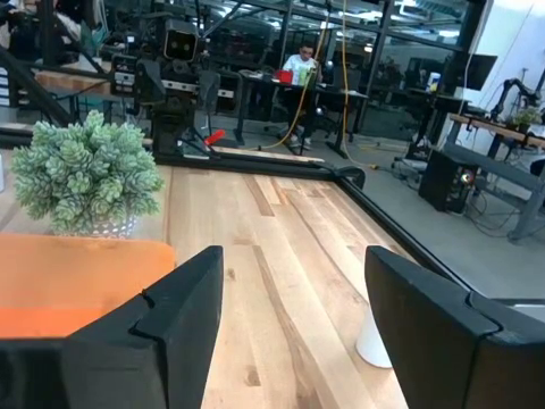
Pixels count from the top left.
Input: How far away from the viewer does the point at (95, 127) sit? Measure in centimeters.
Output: Approx. 38.4 centimeters
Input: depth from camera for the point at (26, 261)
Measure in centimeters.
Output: Approx. 30.5 centimeters
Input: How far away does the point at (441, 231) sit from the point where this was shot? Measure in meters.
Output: Approx. 3.091 meters
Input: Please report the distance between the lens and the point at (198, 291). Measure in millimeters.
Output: Approx. 78 millimeters
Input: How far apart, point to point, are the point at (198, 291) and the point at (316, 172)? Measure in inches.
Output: Approx. 29.8 inches
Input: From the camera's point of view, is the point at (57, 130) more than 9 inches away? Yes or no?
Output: Yes
